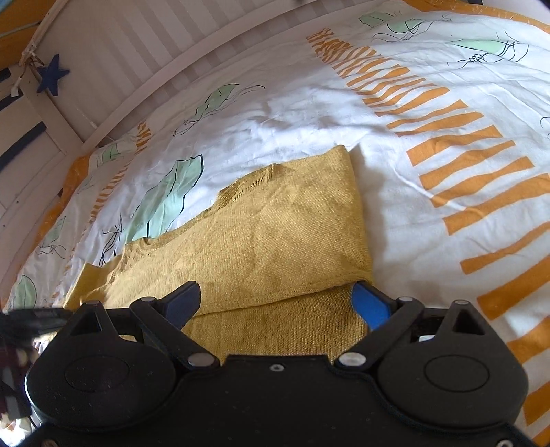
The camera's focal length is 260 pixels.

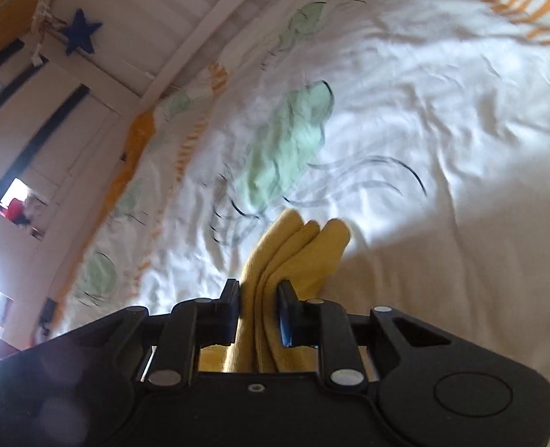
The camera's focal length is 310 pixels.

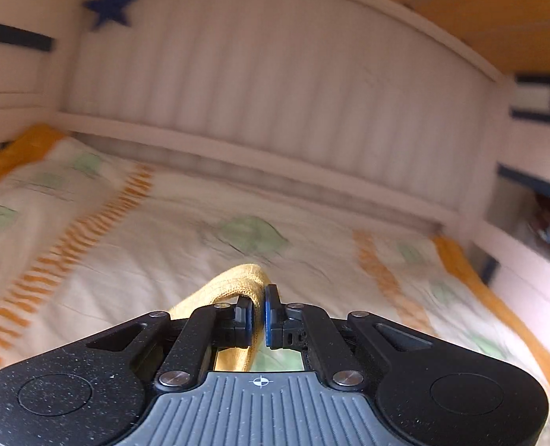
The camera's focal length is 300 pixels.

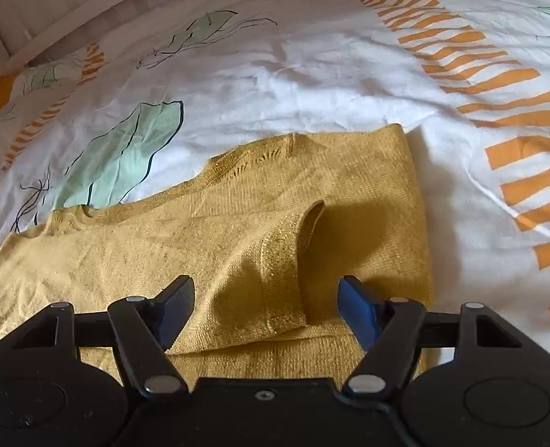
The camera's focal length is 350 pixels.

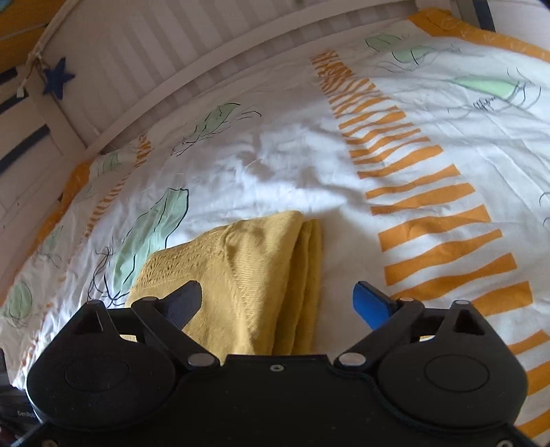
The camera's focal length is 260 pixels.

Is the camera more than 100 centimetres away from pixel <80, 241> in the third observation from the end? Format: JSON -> {"answer": false}
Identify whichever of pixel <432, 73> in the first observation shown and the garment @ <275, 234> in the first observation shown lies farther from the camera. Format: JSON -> {"answer": "pixel <432, 73> in the first observation shown"}
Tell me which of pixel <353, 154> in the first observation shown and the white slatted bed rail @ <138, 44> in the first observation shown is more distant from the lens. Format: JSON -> {"answer": "white slatted bed rail @ <138, 44> in the first observation shown"}
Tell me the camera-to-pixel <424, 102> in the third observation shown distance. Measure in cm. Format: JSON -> {"answer_cm": 104.4}
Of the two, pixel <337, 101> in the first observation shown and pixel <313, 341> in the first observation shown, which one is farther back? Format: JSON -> {"answer": "pixel <337, 101> in the first observation shown"}
